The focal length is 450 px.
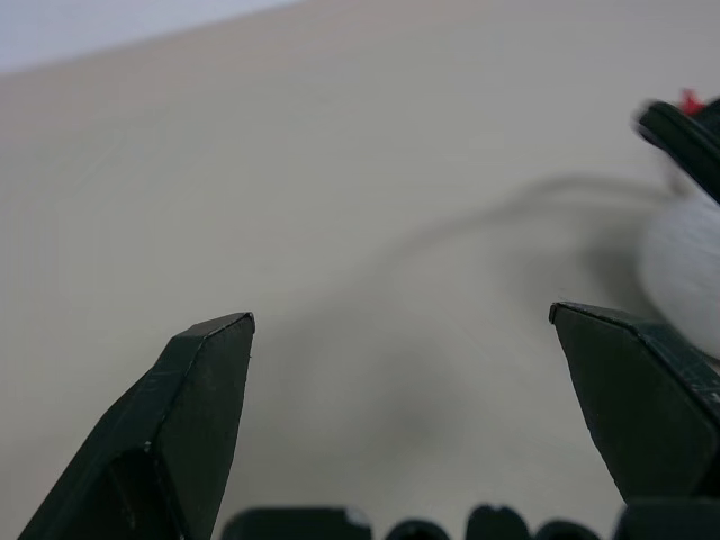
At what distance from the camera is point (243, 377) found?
0.10m

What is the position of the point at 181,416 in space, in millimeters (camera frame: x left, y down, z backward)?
(26, 22, -65)

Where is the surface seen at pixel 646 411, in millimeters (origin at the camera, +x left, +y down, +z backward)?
(-46, 23, -71)

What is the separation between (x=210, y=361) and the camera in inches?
3.06

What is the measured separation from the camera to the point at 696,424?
0.06 meters

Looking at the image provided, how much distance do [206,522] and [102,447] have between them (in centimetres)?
2.3

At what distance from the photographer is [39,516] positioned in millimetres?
54

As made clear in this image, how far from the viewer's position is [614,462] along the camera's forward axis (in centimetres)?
8.0

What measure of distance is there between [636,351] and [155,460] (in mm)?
76

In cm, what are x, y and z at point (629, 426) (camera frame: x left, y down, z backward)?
(-4.6, 2.7, -7.6)

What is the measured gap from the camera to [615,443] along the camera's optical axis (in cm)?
7.9

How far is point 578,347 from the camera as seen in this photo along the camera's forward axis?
95mm

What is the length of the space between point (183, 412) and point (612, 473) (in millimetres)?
77

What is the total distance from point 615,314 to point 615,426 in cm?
2.2

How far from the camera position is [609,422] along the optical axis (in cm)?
8.2

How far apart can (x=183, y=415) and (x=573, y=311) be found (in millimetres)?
82

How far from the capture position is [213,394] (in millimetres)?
77
